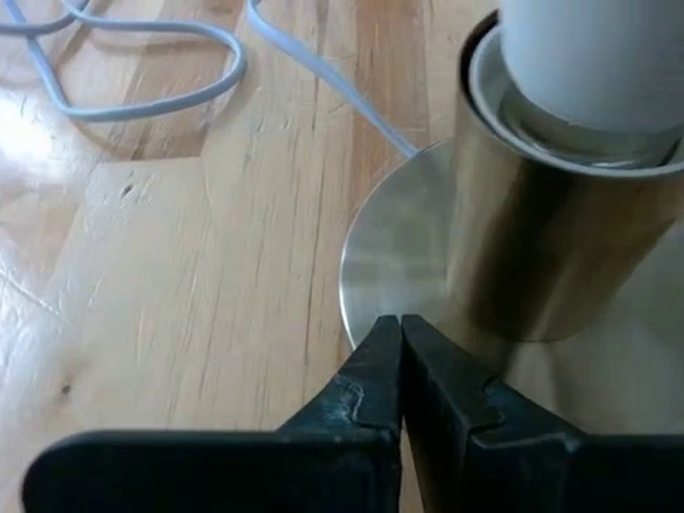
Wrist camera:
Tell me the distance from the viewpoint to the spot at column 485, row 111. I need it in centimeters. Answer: 7.2 centimeters
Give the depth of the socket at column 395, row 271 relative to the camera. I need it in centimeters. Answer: 13.8 centimeters
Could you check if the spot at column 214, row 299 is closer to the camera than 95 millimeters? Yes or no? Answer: No
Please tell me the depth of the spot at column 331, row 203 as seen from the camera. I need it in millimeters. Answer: 159 millimeters
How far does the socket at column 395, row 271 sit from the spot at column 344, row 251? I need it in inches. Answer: 0.7 inches
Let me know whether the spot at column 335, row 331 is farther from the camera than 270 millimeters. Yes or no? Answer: No
